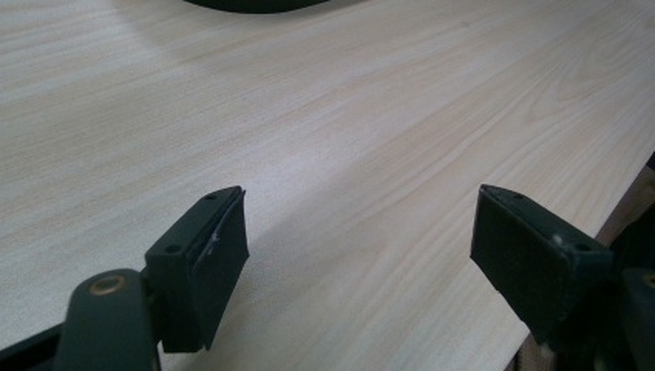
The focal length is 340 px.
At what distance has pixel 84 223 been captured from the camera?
0.12 m

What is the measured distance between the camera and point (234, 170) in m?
0.14

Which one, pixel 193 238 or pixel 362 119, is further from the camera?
pixel 362 119

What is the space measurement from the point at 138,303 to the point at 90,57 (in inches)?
5.29

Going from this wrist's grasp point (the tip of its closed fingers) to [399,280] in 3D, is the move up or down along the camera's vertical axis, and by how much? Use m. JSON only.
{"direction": "down", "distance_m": 0.033}

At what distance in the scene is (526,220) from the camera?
0.255 feet

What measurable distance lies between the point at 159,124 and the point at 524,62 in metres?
0.24

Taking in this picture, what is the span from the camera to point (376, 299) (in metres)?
0.14

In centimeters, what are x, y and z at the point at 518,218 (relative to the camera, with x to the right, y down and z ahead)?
(4.5, 0.8, 7.9)

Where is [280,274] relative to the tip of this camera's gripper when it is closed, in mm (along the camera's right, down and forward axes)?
(-28, 27, 16)

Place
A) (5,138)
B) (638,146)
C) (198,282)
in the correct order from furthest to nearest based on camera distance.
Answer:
1. (638,146)
2. (5,138)
3. (198,282)

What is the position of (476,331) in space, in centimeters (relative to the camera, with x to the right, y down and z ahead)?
(6.4, 6.2, 14.3)

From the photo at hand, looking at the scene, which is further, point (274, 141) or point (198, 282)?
point (274, 141)

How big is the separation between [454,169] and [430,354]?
0.301ft

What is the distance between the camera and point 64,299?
10.8 centimetres

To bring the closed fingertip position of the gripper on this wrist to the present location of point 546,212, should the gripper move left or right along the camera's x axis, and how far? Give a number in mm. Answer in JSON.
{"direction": "right", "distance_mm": 44}

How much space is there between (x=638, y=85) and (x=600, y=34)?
55 mm

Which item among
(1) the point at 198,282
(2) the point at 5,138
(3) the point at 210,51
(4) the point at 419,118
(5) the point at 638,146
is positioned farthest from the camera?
(5) the point at 638,146

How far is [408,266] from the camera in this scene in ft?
0.48

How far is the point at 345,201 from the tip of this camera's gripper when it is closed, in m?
0.04

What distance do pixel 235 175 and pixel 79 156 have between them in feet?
0.19

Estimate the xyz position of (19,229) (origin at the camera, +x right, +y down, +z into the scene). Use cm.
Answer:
(-10.4, 1.5, 11.2)

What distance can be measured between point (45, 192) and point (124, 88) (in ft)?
0.17

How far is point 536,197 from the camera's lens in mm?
186

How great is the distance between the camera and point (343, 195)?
0.497 ft

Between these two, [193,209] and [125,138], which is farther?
[125,138]

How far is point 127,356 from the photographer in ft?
0.16
